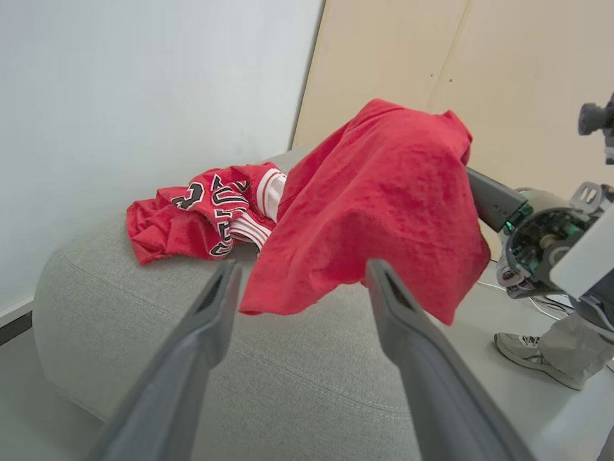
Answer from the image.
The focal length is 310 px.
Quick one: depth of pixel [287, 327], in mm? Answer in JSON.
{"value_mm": 354}
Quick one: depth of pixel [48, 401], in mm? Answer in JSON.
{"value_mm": 501}
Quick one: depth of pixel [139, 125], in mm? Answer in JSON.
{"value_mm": 698}
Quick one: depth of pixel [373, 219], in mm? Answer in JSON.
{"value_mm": 163}
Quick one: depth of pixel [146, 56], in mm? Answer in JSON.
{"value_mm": 644}
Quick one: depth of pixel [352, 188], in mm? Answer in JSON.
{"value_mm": 172}
